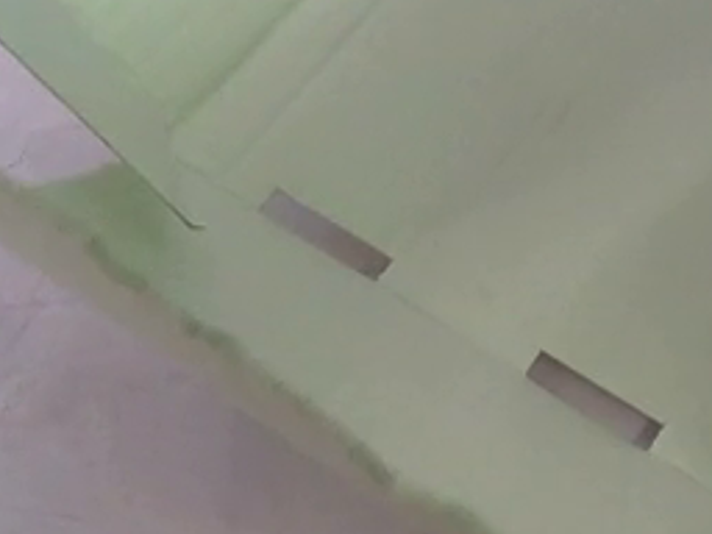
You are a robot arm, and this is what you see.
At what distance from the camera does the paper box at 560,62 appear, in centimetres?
18.3 cm
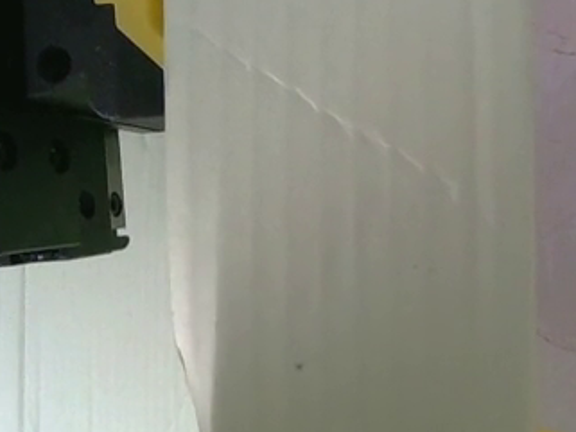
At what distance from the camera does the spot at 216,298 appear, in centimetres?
7.4 cm
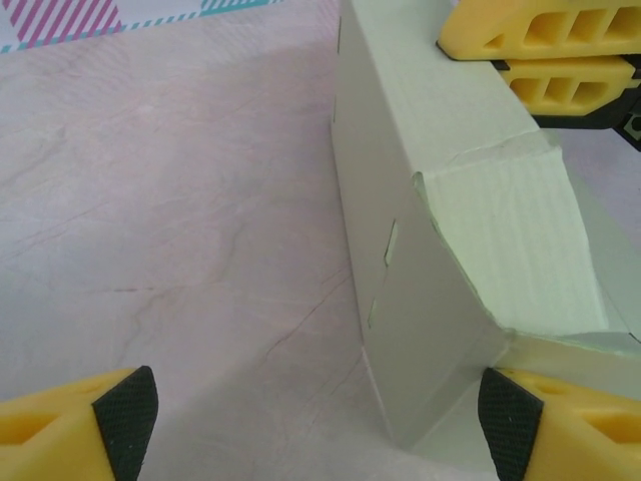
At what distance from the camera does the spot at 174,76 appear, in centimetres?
31.1 cm
